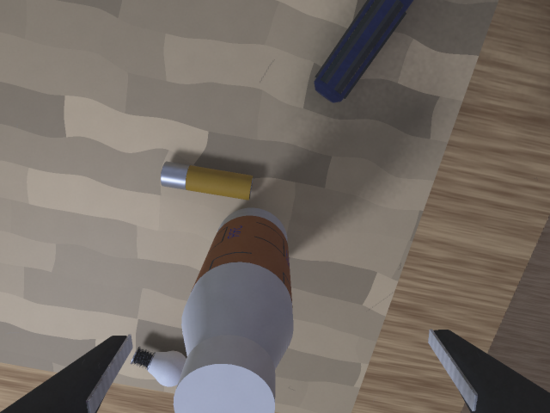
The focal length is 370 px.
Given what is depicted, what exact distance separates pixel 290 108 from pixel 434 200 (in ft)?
0.335

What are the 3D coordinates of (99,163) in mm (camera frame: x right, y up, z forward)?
(-102, 25, 213)

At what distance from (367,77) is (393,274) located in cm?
12.1

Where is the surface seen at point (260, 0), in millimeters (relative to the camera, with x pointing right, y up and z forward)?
(-7, 106, 188)

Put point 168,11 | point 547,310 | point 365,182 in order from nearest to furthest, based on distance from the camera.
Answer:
point 168,11
point 365,182
point 547,310

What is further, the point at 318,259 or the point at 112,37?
the point at 318,259

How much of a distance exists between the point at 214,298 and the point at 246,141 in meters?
0.105

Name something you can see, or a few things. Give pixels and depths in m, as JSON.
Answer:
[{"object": "battery", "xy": [206, 181], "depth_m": 0.202}, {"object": "bottle", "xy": [237, 318], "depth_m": 0.123}, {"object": "screwdriver", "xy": [358, 47], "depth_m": 0.178}, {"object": "bulb", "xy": [161, 365], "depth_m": 0.234}]

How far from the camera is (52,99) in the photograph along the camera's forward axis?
0.203 metres

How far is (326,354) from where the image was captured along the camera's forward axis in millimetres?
252

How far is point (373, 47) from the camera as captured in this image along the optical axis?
0.179 m

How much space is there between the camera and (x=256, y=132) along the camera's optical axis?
8.18 inches

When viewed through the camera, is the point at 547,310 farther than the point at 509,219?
Yes

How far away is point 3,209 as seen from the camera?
22.2 centimetres

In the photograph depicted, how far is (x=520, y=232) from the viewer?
0.739ft

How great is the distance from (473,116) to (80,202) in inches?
9.20

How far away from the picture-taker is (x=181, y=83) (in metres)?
0.200

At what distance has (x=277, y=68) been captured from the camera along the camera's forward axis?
19.8 centimetres
